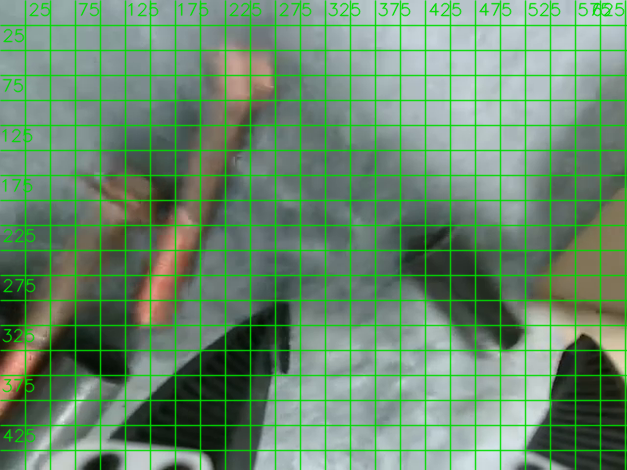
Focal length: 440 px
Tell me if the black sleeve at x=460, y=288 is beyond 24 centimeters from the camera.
No
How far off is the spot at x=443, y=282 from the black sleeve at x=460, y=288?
The straight-line distance between the black sleeve at x=460, y=288 and the spot at x=443, y=282 is 0.5 centimeters.
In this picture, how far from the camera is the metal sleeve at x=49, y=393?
The metal sleeve at x=49, y=393 has a depth from the camera of 10.3 centimeters.
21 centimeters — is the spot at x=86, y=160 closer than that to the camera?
Yes
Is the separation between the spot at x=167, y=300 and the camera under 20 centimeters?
Yes
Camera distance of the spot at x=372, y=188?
The range from the camera to the spot at x=372, y=188 is 12.6 centimeters.
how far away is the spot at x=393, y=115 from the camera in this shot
The distance from the camera to the spot at x=393, y=115 is 12.7 centimeters.
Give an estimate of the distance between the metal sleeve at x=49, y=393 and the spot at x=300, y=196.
The spot at x=300, y=196 lies at a distance from the metal sleeve at x=49, y=393 of about 7.7 centimeters.
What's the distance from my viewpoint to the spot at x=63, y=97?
The z-distance from the camera to the spot at x=63, y=97 is 11.3 centimeters.
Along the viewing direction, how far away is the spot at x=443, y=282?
The camera sees the spot at x=443, y=282 at a depth of 11.6 centimeters.
